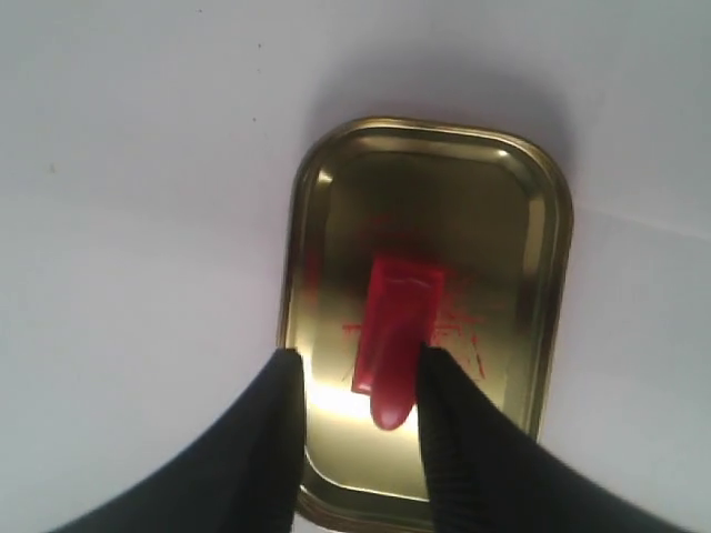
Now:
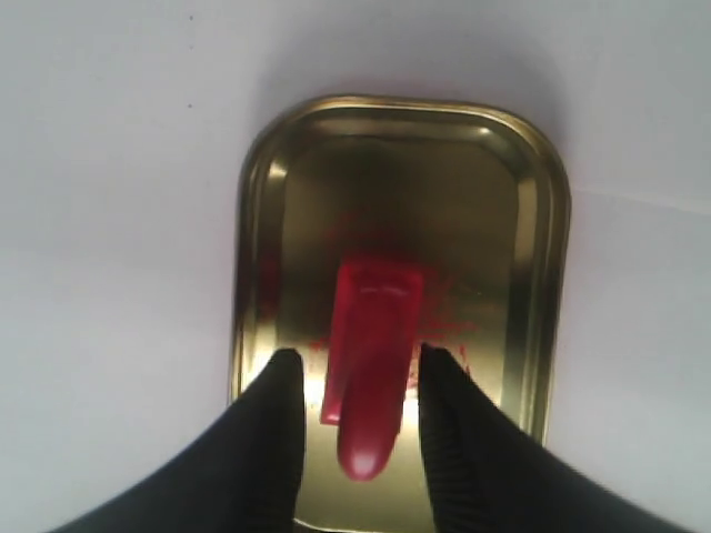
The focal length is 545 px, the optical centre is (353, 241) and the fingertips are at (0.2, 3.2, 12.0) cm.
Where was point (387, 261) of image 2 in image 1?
[413, 258]
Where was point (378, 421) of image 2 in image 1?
[400, 389]
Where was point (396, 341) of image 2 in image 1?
[419, 322]
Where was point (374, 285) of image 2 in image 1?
[403, 275]
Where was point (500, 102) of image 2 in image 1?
[518, 130]
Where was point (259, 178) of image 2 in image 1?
[309, 182]
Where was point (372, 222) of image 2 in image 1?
[403, 225]
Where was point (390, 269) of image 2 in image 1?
[416, 264]
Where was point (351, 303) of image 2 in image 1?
[383, 288]
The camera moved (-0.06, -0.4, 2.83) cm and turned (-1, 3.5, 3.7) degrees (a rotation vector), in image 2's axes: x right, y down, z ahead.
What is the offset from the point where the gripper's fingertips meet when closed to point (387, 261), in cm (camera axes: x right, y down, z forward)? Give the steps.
Same point in image 1: (413, 258)
Lens distortion: small
Without the rotation = (413, 258) rotated by (1, -3.5, -3.7) degrees = (380, 246)
Parallax in y = 246 - 261 = -15 px
Pixels from centre = 246 - 241 = 5 px
Depth = (focal length * move down - pixels from centre * move ahead) / parallax = (545 * (-0.4) - 5 * 2.83) / (-15) = (-218 - 14.15) / (-15) = -232.15 / (-15) = 15.5 cm
Right of the camera = (x - centre x) * depth / focal length = (387 - 353) * 15.5 / 545 = 1.0 cm
Down from the camera = (y - centre y) * depth / focal length = (261 - 241) * 15.5 / 545 = 0.6 cm
Offset = (right, down, depth) - fingertips = (1.0, 0.6, 15.5) - (0.2, 3.2, 12.0) = (0.8, -2.6, 3.5) cm
If I closed now, would that point be between the fingertips? no
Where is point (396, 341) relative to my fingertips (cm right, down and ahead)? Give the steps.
Same point in image 1: (419, 322)
Lens distortion: small
Without the rotation = (419, 322) rotated by (1, -3.5, -3.7) degrees = (390, 309)
Parallax in y = 309 - 341 = -32 px
Pixels from centre = 309 - 241 = 68 px
Depth = (focal length * move down - pixels from centre * move ahead) / parallax = (545 * (-0.4) - 68 * 2.83) / (-32) = (-218 - 192.44) / (-32) = -410.44 / (-32) = 12.8 cm
Right of the camera = (x - centre x) * depth / focal length = (396 - 353) * 12.8 / 545 = 1.0 cm
Down from the camera = (y - centre y) * depth / focal length = (341 - 241) * 12.8 / 545 = 2.3 cm
Offset = (right, down, depth) - fingertips = (1.0, 2.3, 12.8) - (0.2, 3.2, 12.0) = (0.8, -0.9, 0.8) cm
If I closed now, would that point be between the fingertips? maybe
